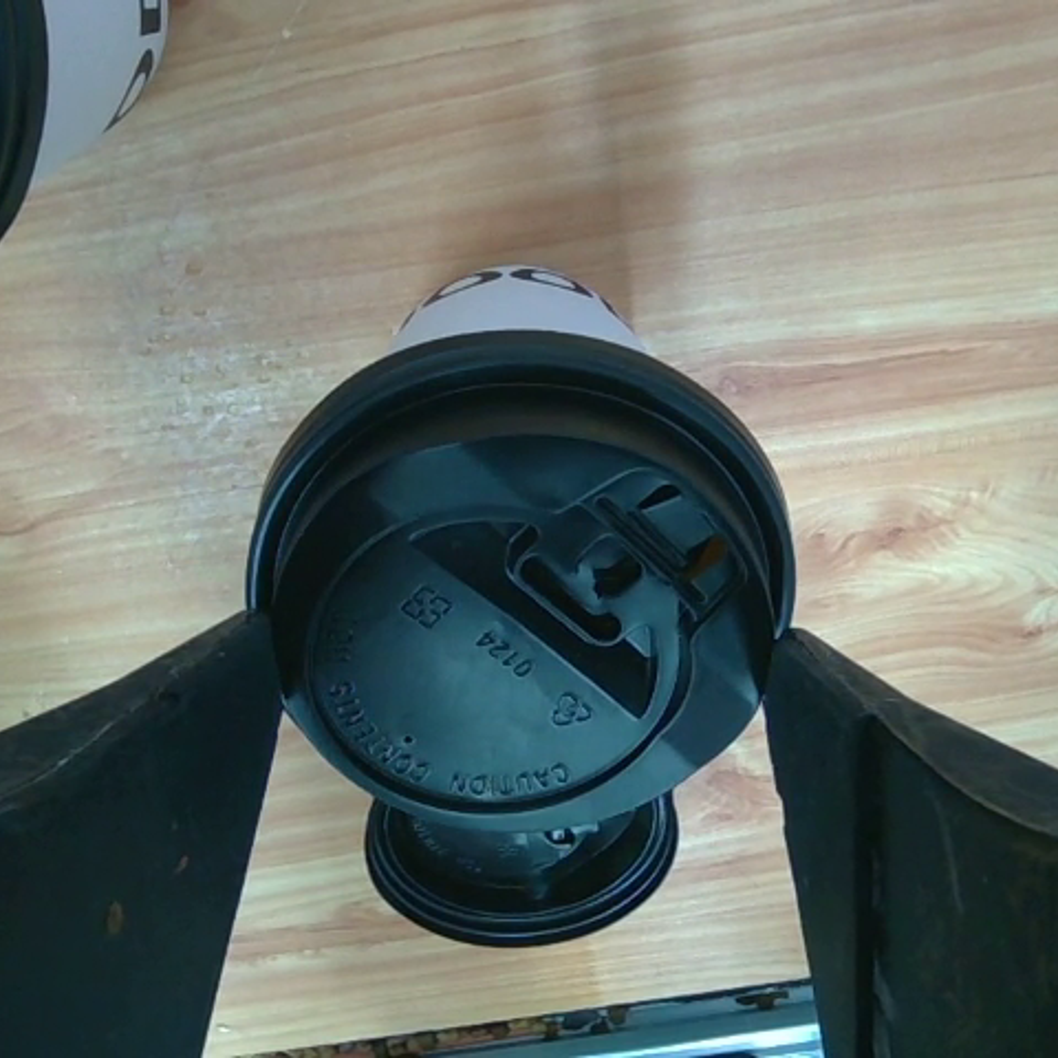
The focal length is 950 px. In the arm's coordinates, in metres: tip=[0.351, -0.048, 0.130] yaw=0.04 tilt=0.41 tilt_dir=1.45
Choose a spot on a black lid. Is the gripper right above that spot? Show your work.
Black lid: pixel (519, 552)
Going straight down, the gripper lands at: (521, 638)
Error right in the picture: about 0.001 m
Error up in the picture: about 0.018 m
Picture right, in the arm's axes = (cos(yaw), sin(yaw)) = (cos(0.04), sin(0.04)) = (0.999, 0.040)
Picture up, in the arm's axes = (-sin(yaw), cos(yaw)) = (-0.040, 0.999)
Move = error right * picture right + error up * picture up = 0.001 * (0.999, 0.040) + 0.018 * (-0.040, 0.999) = (0.000, 0.018) m
Goal = tip + move = (0.351, -0.048) + (0.000, 0.018) = (0.351, -0.030) m
Length of the move = sqrt(0.000^2 + 0.018^2) = 0.018 m
Lined up (within 0.02 m)? 0.018 < 0.02, so yes
